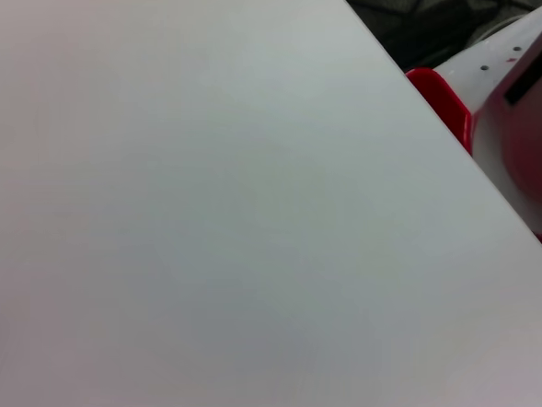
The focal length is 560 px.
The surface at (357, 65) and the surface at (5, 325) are 17 centimetres apart.
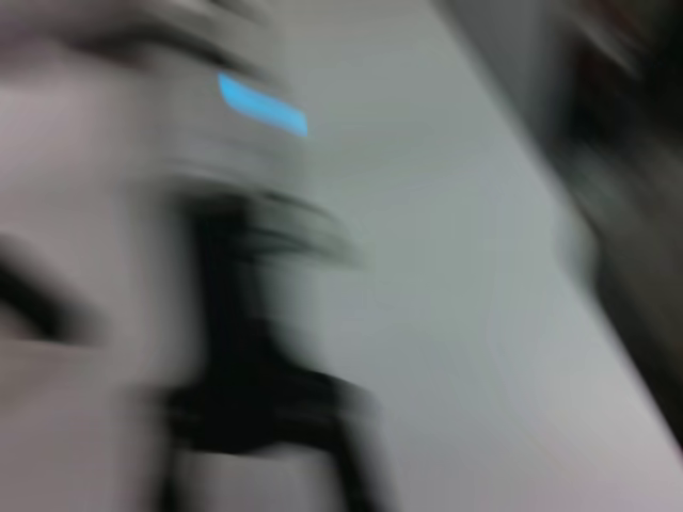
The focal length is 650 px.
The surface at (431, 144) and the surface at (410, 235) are 9 centimetres apart.
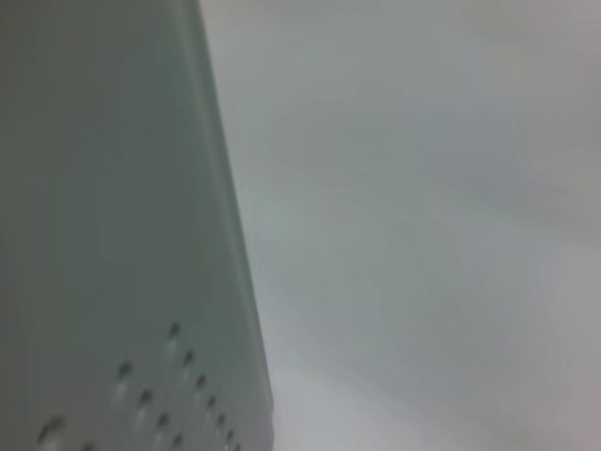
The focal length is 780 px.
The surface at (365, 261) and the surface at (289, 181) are 4 centimetres apart.
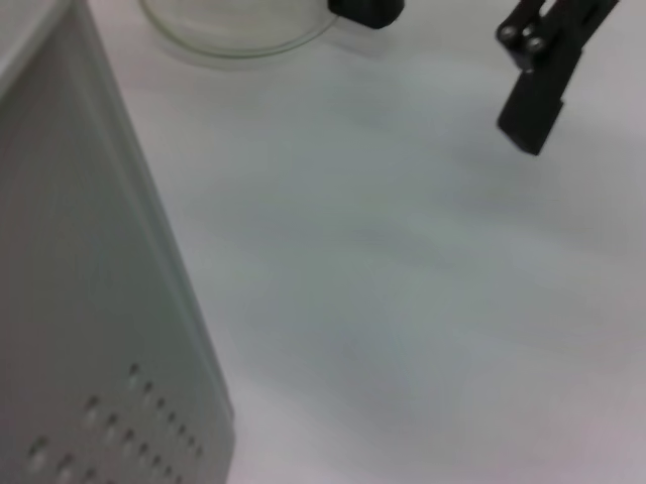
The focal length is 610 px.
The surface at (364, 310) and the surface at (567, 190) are 12 centimetres apart.
